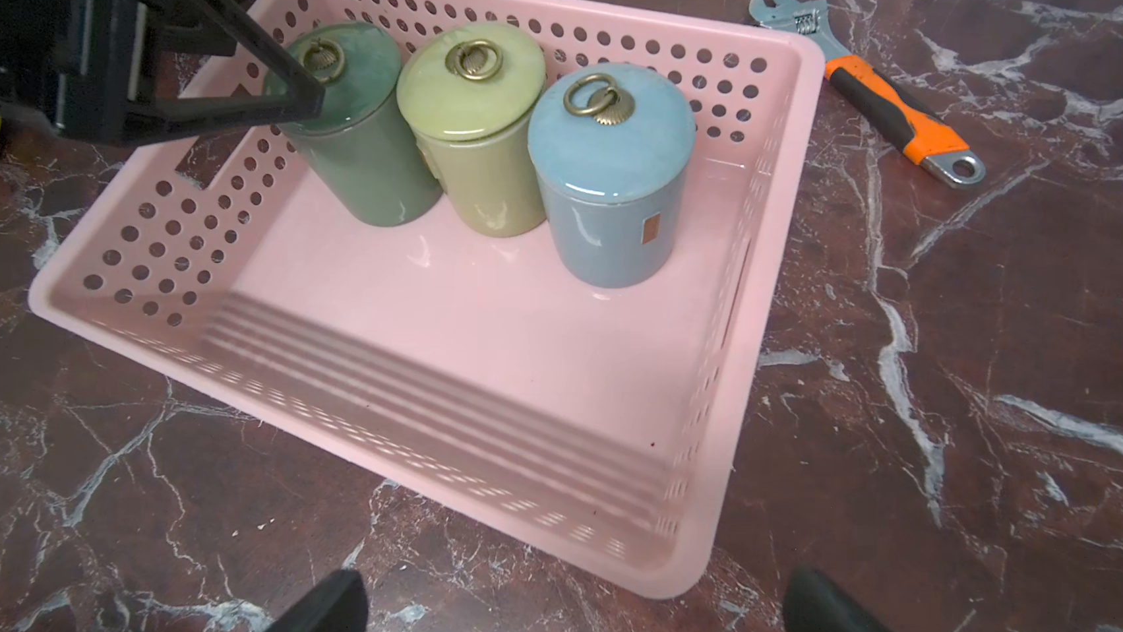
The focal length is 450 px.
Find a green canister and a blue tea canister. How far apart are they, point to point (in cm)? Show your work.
Green canister: pixel (356, 144), depth: about 24.7 cm
Blue tea canister: pixel (611, 123), depth: about 20.2 cm
Difference in the image plane: about 13.8 cm
Depth difference = 24.7 - 20.2 = 4.5 cm
Distance = sqrt(difference in the image plane^2 + depth difference^2) = sqrt(13.8^2 + 4.5^2) = 14.5 cm
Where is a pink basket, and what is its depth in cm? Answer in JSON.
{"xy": [545, 400], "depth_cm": 25.9}
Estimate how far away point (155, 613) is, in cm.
24.3
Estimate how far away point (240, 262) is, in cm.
30.9
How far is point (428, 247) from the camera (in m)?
0.304
